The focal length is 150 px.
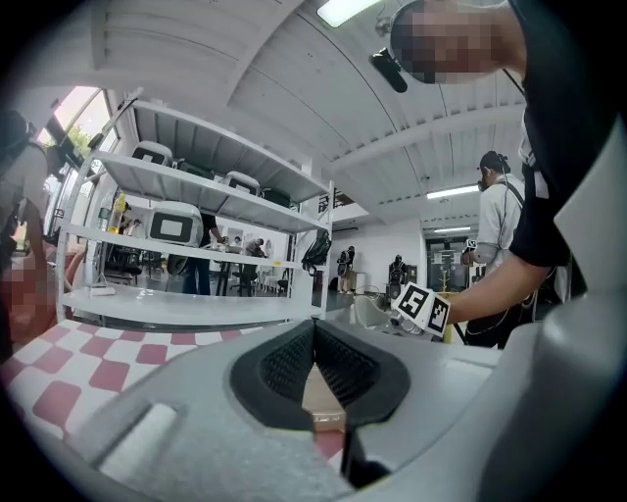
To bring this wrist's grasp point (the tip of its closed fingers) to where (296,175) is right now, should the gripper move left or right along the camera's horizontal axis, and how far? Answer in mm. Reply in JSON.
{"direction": "left", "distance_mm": 163}

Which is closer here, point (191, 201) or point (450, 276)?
point (191, 201)

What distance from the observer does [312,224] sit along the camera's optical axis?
1371mm

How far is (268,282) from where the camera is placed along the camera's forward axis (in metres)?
3.638

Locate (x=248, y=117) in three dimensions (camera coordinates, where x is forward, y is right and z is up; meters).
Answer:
(1.390, -0.807, 1.653)

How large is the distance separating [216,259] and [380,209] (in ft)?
13.269

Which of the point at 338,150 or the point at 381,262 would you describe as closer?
the point at 338,150

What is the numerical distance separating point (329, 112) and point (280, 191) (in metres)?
1.303

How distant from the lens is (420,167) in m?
2.049

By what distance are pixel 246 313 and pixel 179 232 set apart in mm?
659

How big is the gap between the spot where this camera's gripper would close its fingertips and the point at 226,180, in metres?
1.194

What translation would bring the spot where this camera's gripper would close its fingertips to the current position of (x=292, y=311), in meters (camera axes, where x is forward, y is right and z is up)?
(1.052, -0.178, -0.460)

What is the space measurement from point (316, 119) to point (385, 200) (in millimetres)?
2612

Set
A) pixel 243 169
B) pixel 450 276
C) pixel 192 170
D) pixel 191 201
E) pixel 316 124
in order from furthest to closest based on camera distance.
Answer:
pixel 450 276, pixel 316 124, pixel 243 169, pixel 191 201, pixel 192 170

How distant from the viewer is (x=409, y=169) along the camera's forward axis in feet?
7.116

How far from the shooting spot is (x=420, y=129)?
1289mm

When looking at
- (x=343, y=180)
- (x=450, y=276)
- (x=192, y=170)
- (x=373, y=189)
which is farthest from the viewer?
(x=450, y=276)

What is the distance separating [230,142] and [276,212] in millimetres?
646

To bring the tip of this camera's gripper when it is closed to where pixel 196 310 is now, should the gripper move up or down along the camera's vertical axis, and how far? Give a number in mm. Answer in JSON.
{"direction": "down", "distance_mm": 331}

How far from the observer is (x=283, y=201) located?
1.253 metres

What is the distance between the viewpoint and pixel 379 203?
3.562 m

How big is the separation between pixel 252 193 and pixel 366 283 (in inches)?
175.88

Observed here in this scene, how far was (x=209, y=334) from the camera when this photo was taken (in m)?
0.331

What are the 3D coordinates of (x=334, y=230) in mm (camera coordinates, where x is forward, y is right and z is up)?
(5562, 819, 704)

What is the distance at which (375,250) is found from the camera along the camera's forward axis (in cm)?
454.7

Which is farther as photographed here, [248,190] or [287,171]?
[287,171]

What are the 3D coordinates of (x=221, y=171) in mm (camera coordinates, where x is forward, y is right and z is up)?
(1211, -889, 765)
